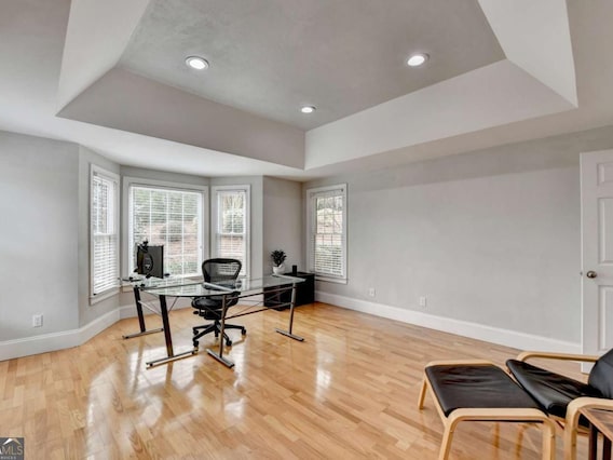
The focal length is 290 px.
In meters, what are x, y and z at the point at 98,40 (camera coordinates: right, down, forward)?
(-1.46, -1.33, 1.99)

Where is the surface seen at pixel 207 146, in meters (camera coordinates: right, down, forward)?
(-1.19, -1.01, 3.45)

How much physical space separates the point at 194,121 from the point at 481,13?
282 cm

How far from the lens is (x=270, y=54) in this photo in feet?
8.17

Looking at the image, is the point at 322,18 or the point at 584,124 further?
the point at 584,124

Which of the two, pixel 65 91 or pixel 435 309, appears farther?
pixel 435 309

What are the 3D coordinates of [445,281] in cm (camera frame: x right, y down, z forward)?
(189, 70, 395)

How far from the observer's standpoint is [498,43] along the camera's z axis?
237cm

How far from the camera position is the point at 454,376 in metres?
1.95

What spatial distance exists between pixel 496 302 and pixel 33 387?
4800 mm

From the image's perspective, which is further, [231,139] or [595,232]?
[231,139]

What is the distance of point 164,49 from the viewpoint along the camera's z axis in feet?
7.86

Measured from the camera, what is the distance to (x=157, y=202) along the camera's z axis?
4.74 metres

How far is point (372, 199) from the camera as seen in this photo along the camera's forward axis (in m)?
4.74

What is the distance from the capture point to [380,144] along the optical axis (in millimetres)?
3579

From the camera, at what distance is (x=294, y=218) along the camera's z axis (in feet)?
18.5

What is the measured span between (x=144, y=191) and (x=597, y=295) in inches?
229

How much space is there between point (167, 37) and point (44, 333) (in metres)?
3.32

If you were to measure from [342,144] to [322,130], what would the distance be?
1.51ft

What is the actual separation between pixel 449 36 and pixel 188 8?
1.96 meters

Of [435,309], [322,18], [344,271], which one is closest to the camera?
[322,18]

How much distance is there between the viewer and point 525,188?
11.0 ft

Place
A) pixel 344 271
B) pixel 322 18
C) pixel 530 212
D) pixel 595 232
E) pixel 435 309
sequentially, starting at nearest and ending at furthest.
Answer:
pixel 322 18, pixel 595 232, pixel 530 212, pixel 435 309, pixel 344 271
